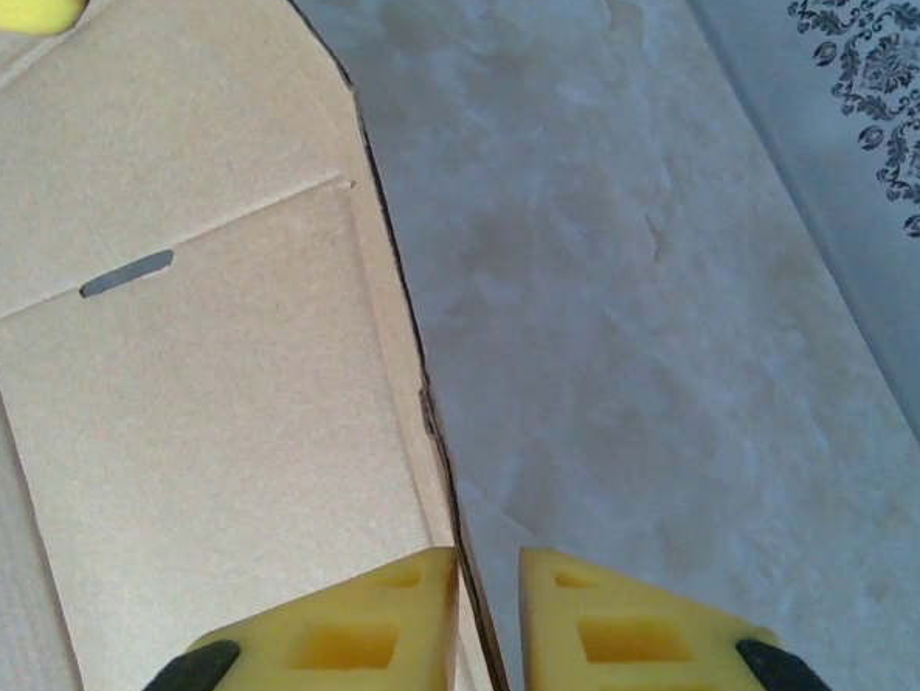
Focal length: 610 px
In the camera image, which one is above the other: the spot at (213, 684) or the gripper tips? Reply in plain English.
The gripper tips appear above the spot at (213, 684) in the camera image.
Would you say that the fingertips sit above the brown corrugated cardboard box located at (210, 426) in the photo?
No.
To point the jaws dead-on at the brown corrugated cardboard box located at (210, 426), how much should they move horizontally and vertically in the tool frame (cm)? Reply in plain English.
You'd move 8 cm to the left and 3 cm down.
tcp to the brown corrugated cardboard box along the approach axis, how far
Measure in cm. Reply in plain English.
8 cm more.
